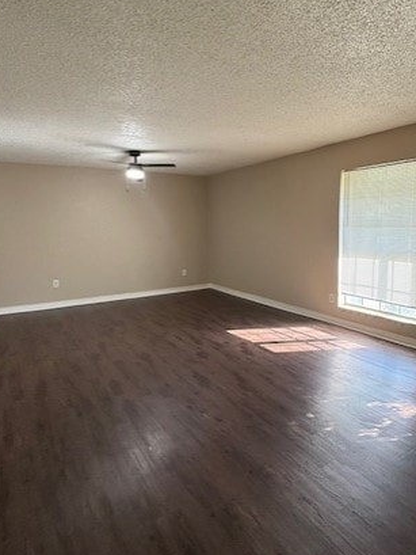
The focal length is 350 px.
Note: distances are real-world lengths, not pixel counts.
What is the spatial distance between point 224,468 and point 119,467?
2.02 ft

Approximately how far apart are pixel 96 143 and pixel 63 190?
2.03m

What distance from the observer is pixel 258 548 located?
5.16 ft

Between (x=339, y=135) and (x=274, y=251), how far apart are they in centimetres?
227

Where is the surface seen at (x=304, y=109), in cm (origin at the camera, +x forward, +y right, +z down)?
(323, 93, -161)

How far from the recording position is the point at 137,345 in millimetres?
4391

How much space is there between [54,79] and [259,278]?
4492 mm

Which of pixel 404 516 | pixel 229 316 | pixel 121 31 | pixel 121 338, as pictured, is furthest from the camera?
pixel 229 316

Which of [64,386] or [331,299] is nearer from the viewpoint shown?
[64,386]

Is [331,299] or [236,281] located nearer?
[331,299]

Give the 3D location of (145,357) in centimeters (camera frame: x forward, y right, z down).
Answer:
(396, -65, 86)

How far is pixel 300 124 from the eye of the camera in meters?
3.71

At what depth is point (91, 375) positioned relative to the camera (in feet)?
11.7

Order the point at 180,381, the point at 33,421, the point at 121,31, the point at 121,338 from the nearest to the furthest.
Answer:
the point at 121,31
the point at 33,421
the point at 180,381
the point at 121,338

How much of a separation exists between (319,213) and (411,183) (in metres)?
1.41

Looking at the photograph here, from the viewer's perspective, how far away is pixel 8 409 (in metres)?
2.99

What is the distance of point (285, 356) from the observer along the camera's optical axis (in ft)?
12.6

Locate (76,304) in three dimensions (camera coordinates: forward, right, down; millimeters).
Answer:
(6665, -2316, 470)

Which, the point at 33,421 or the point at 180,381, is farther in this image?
the point at 180,381

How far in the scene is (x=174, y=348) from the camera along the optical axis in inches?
167

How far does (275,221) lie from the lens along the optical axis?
5859 millimetres

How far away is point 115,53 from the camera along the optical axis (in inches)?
89.4

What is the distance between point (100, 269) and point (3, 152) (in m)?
2.44
